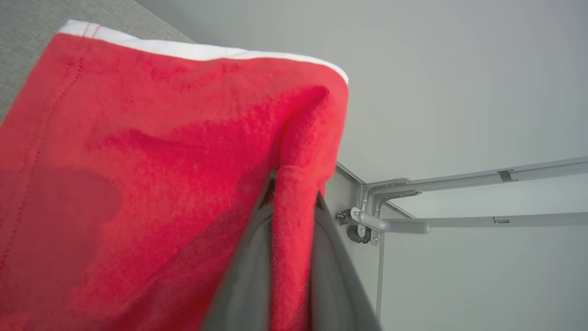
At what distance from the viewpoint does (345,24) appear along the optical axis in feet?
1.345

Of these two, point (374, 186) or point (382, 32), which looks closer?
point (382, 32)

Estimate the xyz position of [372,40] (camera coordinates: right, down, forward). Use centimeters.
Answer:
(15.3, -23.3, 42.8)

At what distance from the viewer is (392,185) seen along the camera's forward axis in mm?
824

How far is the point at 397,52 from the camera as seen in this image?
43.9cm

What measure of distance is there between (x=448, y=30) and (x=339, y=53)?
0.192 meters

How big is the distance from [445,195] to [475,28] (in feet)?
1.713

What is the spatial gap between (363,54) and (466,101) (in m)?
0.272

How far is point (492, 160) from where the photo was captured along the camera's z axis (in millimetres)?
666

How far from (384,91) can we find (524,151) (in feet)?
1.503

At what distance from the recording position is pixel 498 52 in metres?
0.398

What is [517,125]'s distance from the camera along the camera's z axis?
534 mm

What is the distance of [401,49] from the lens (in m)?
0.432

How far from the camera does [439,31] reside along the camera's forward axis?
0.388 m

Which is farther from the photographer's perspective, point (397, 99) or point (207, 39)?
point (397, 99)

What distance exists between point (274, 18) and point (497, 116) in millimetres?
560

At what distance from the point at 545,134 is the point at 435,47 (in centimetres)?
41.2

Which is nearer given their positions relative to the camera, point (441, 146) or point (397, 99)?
point (397, 99)

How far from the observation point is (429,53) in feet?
1.405

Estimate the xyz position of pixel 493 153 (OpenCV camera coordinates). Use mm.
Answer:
(582, -27, 637)

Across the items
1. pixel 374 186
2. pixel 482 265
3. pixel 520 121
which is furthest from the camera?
pixel 374 186

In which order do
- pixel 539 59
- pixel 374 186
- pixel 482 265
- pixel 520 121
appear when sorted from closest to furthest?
pixel 539 59
pixel 520 121
pixel 482 265
pixel 374 186

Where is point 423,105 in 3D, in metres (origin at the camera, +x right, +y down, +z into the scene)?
(0.318, -0.140, 0.541)
